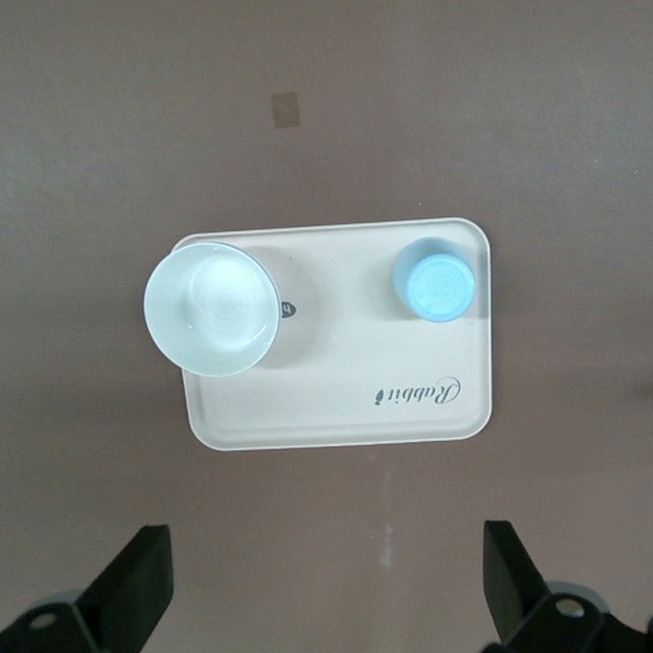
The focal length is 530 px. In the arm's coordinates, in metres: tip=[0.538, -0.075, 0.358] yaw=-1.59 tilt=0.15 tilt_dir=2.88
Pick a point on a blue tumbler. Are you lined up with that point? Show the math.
Blue tumbler: at (436, 286)
Going straight down, the gripper lands at: (365, 310)
Gap right in the image ≈ 0.060 m
Gap up in the image ≈ 0.035 m
Image right, in the arm's axes = (cos(yaw), sin(yaw)) = (cos(-1.59), sin(-1.59)) = (-0.019, -1.000)
Image up, in the arm's axes = (-sin(yaw), cos(yaw)) = (1.000, -0.019)
Move = gap right × image right + gap up × image up = 0.060 × (-0.019, -1.000) + 0.035 × (1.000, -0.019) = (0.034, -0.061) m
Goal = tip + move = (0.538, -0.075) + (0.034, -0.061) = (0.572, -0.136) m
Length of the move = √(0.034² + (-0.061)²) = 0.070 m
Lined up (within 0.02 m)? 0.070 ≥ 0.02, so no
